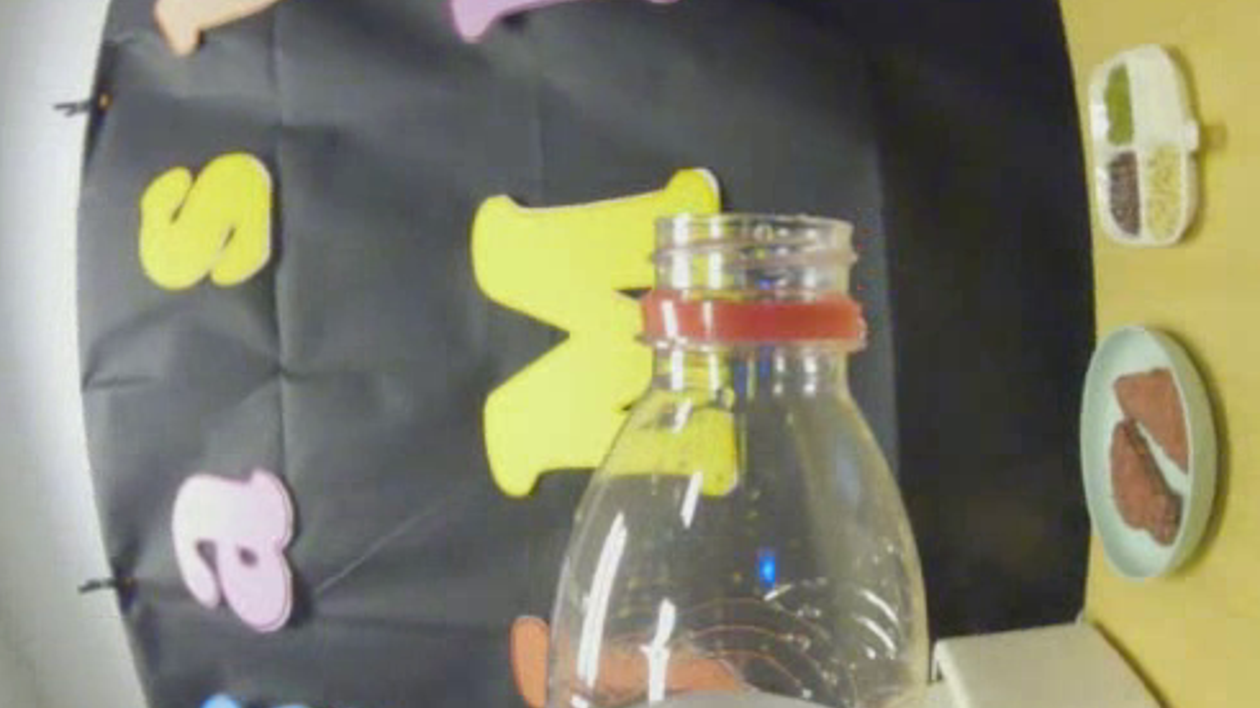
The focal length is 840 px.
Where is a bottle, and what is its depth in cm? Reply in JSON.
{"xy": [732, 642], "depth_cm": 10.2}
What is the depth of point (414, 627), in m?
1.022
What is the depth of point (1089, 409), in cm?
67.8
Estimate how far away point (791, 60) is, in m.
0.819
